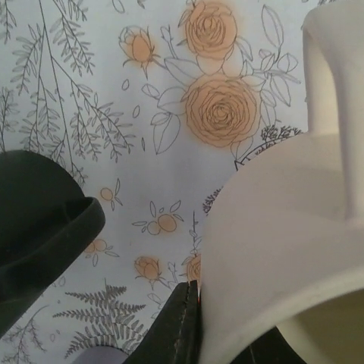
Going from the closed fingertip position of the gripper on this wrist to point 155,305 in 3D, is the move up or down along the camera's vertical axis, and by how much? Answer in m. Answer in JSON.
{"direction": "down", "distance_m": 0.054}

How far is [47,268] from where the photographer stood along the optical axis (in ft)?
0.423

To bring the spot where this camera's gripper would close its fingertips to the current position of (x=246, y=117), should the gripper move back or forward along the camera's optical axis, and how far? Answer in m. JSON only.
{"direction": "forward", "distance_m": 0.081}

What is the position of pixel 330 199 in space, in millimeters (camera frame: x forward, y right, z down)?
(58, 27, 3)

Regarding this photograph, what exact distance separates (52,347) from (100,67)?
226 mm

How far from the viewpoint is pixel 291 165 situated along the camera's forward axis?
0.077m

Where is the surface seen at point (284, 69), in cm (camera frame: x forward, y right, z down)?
(16.3, 5.2, -5.7)

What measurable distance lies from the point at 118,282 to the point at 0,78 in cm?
14.9

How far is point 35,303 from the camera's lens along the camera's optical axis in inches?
10.23

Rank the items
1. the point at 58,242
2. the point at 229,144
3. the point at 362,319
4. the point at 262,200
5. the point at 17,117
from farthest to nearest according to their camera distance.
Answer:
the point at 17,117, the point at 229,144, the point at 58,242, the point at 362,319, the point at 262,200

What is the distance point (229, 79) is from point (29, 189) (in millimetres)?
121

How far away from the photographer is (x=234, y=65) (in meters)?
0.168

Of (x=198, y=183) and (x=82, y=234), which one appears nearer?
(x=82, y=234)

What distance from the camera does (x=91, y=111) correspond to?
0.194m

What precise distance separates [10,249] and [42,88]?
95mm

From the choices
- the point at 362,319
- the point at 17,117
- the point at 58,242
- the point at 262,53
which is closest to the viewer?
the point at 362,319

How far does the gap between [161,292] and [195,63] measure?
15.2 centimetres

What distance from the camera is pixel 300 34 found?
156mm

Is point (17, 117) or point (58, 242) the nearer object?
point (58, 242)

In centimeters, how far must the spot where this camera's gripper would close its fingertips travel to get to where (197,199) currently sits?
10.7

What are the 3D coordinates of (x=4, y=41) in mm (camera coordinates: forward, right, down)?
(190, -99, -79)

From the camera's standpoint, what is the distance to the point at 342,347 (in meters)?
0.112

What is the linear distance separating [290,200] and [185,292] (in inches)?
1.44

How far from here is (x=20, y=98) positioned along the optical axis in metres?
0.200

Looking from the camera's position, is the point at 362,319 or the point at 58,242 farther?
the point at 58,242

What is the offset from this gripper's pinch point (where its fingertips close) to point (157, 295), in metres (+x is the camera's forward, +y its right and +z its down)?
(0.137, -0.026, 0.045)

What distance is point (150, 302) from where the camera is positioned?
0.236 metres
